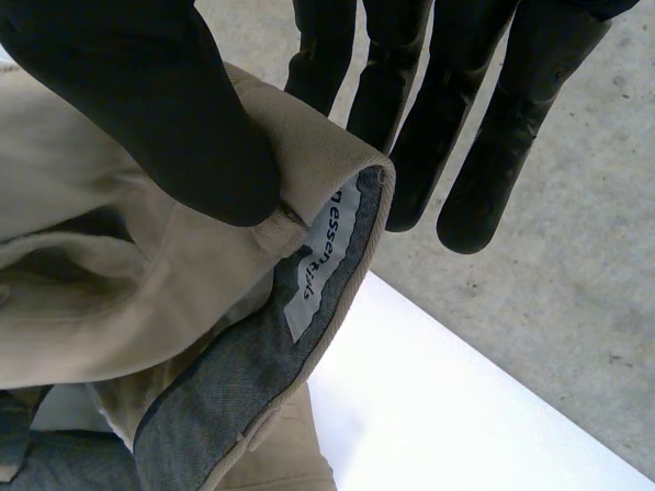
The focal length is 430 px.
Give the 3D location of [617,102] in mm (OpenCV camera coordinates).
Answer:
(368, -182, 538)

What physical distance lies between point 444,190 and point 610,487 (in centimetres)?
41.9

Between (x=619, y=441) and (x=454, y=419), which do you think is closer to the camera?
(x=454, y=419)

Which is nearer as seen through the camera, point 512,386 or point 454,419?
point 454,419

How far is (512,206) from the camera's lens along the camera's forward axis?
0.60 metres

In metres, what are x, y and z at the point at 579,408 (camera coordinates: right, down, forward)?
(0.351, 0.226, 0.593)

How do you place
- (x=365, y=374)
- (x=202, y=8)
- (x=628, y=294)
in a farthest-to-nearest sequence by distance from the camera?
(x=202, y=8) → (x=628, y=294) → (x=365, y=374)

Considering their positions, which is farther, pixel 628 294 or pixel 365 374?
pixel 628 294

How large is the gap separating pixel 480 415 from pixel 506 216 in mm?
282

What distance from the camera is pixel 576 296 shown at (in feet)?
1.91

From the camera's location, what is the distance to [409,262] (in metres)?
0.68

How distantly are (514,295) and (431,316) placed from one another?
124 millimetres

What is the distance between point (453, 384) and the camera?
49.7 centimetres

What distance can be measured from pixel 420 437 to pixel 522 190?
38.2 cm

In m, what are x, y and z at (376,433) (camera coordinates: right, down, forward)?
(0.040, 0.152, 0.349)

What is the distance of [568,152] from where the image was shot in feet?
1.86

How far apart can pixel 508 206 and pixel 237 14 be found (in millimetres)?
566

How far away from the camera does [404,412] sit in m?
0.39

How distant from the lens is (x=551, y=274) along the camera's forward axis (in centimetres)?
59.2

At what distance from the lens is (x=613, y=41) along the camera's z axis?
53.3 centimetres

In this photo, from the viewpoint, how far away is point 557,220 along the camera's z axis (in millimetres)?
582

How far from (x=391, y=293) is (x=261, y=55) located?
1.518 feet

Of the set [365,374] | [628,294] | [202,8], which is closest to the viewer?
[365,374]
